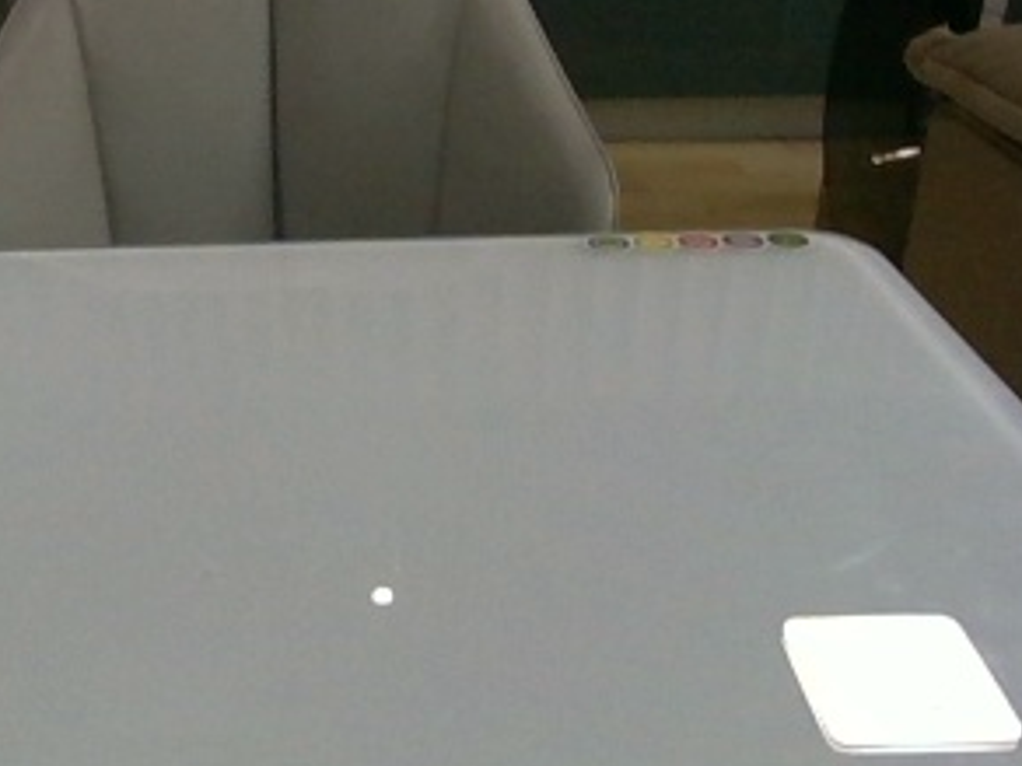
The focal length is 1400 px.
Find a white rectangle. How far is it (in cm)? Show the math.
Position in the image: (890, 683)
Edges: (799, 683), (995, 683)
Span in the image = 995 - 799 = 196 px
Actual span: about 7.2 cm
Depth = focal length * actual span / span in the image = 1400 * 7.2 / 196 = 51.4 cm
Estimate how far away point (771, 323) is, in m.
0.78
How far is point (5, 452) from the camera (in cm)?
67.0
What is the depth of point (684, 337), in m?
0.77
